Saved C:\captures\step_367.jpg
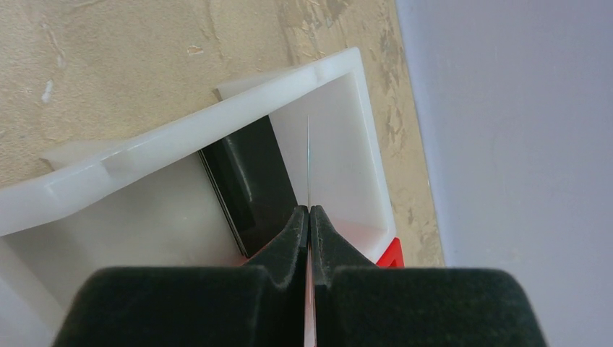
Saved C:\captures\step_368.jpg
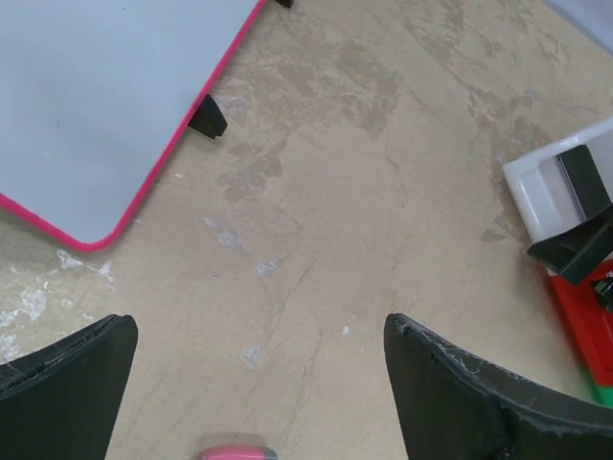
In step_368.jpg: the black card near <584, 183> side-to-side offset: right 31.6 centimetres
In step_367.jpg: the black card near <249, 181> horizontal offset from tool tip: left 3.9 centimetres
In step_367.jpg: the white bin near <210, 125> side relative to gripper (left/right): left
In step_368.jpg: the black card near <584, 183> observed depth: 44.1 centimetres
